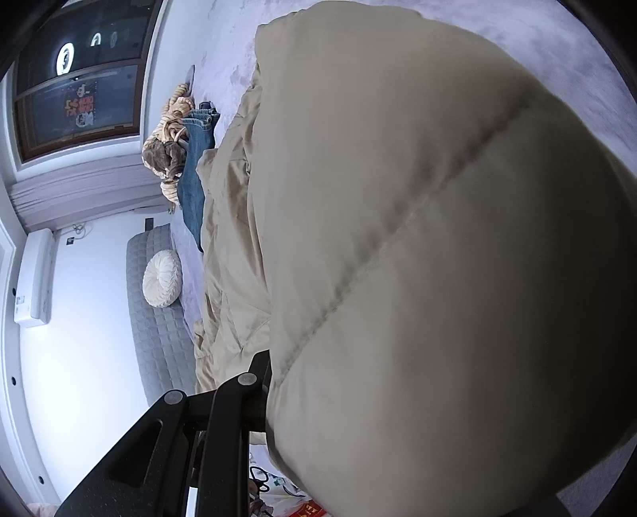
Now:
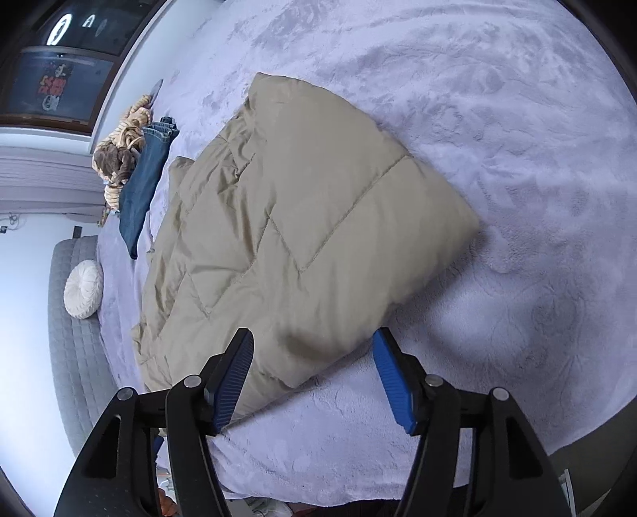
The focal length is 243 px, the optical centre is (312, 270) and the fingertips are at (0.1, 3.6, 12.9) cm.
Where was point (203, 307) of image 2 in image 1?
[237, 336]
